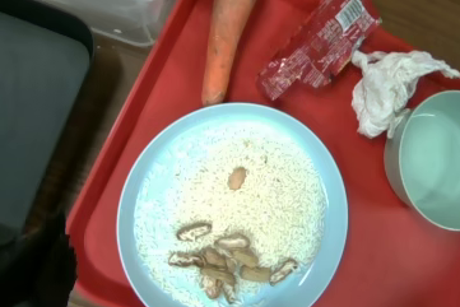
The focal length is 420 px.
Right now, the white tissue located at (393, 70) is 29.8 cm from the gripper tips.
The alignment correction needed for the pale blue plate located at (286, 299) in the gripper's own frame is 1.3 cm to the right and 22.3 cm down.
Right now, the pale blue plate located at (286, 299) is 27.6 cm from the gripper tips.
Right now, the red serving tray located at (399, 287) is 33.4 cm from the gripper tips.
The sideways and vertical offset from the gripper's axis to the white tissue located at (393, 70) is 10.8 cm to the right and 6.3 cm down.
